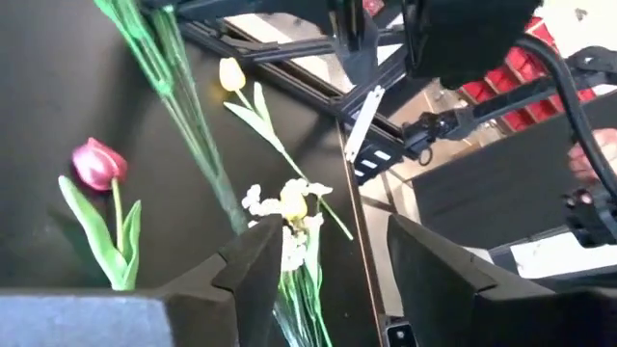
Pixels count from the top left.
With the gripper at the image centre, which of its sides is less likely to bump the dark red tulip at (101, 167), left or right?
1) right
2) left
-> 1)
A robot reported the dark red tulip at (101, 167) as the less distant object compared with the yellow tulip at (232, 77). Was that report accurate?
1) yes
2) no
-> 1)
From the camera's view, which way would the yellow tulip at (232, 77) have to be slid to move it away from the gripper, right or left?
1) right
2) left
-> 2)
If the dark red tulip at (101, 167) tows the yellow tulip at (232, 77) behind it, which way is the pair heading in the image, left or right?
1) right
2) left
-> 2)
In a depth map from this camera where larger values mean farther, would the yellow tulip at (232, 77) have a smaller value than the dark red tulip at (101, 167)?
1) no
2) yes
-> 1)
